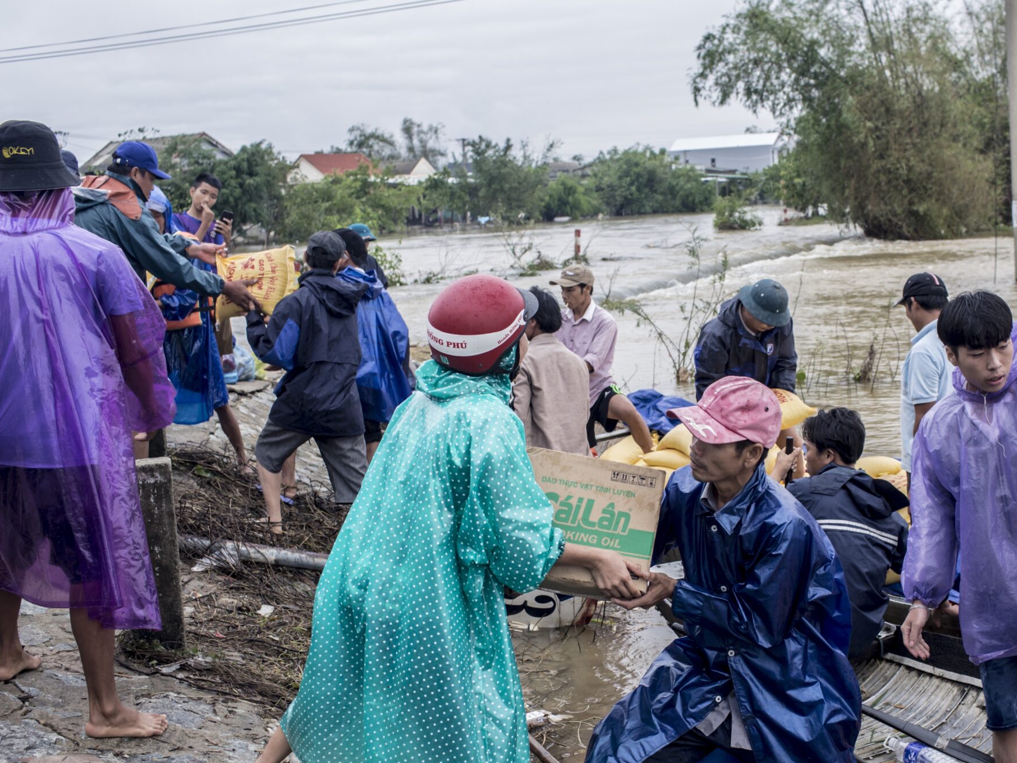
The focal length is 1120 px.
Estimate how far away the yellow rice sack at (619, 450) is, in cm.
733.2
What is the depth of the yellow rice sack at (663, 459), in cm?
680.1
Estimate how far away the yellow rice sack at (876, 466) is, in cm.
675.4
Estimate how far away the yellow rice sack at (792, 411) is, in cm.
704.7
